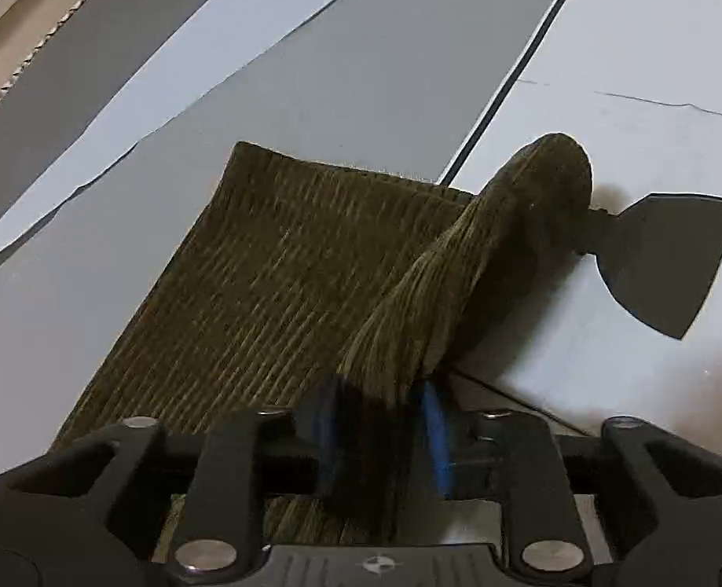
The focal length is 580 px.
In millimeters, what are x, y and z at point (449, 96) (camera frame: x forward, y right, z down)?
(254, 40, -89)

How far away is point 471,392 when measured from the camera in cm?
18.1

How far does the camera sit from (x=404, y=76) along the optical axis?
0.912 ft

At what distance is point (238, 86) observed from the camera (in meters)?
0.36

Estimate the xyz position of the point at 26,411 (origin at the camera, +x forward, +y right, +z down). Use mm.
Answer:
(320, -209, 77)

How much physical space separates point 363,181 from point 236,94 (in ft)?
0.56

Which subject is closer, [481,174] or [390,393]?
[390,393]

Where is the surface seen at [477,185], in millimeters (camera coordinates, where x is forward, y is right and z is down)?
(221, 45, -41)

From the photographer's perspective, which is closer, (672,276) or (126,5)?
(672,276)

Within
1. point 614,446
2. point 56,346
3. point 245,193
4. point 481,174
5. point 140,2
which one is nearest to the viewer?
point 614,446

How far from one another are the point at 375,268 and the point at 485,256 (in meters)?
0.08

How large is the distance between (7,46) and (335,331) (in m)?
0.99

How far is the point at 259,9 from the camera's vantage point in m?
0.41

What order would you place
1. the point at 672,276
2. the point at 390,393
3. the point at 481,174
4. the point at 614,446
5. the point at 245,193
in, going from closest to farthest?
the point at 614,446
the point at 390,393
the point at 672,276
the point at 481,174
the point at 245,193

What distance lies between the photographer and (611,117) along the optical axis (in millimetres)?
201

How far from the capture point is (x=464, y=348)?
18.4cm

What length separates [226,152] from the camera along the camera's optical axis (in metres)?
0.33

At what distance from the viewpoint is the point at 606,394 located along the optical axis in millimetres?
158

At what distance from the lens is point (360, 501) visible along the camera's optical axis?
138 millimetres

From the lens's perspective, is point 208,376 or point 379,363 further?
point 208,376

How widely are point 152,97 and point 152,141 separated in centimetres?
6.2

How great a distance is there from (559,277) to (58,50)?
877mm

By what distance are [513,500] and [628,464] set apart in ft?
0.06
